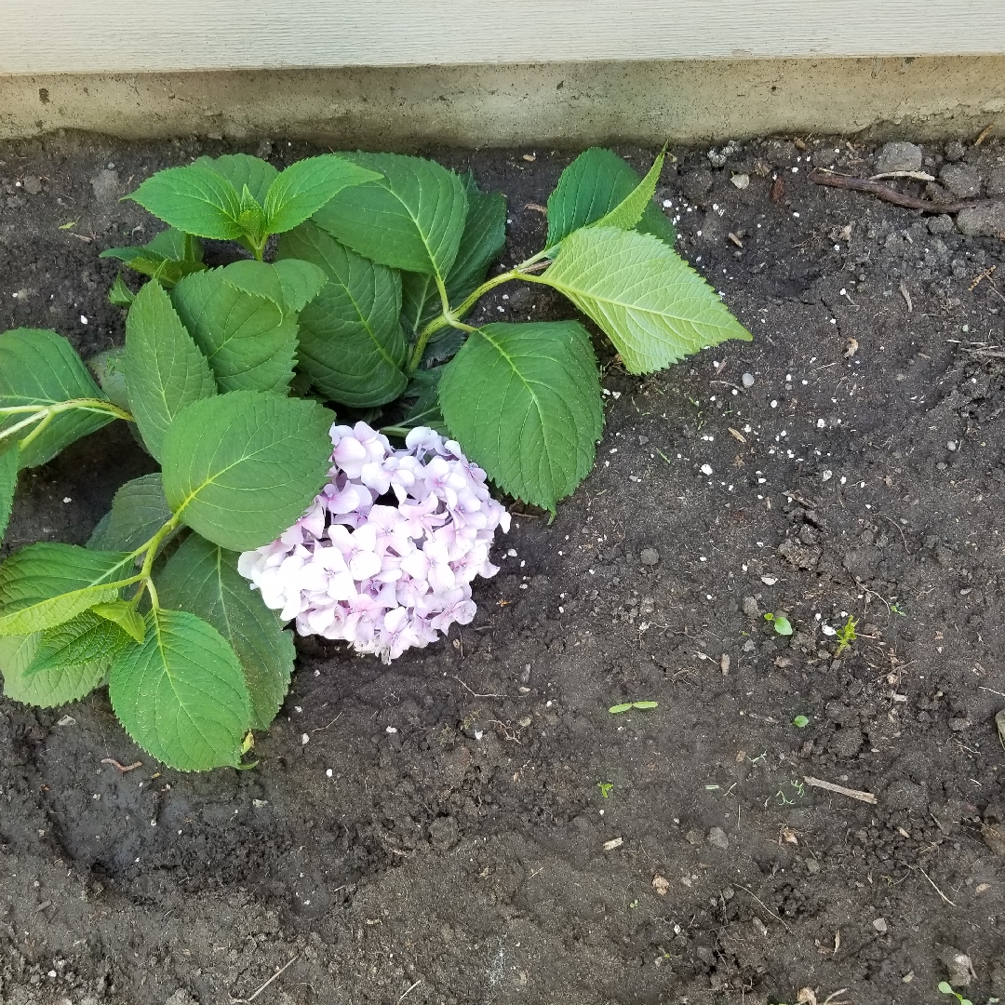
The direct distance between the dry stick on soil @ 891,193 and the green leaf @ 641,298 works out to 10.5 inches.
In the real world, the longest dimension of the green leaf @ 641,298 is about 4.9 inches.
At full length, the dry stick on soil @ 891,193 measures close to 5.0 inches.
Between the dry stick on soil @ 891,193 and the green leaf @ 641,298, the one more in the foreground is the green leaf.
